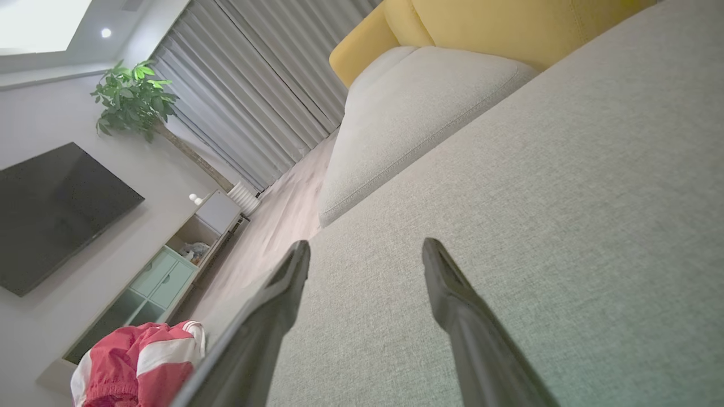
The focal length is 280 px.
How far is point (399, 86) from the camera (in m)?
0.90
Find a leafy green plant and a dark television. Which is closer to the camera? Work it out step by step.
Leafy green plant: at (133, 96), depth: about 261.1 cm
Dark television: at (51, 214), depth: about 188.6 cm
Compare the depths: 188.6 < 261.1
Closer to the camera: dark television
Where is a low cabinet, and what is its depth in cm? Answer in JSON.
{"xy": [164, 277], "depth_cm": 205.4}
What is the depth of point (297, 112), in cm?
351.7
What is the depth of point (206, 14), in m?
2.97
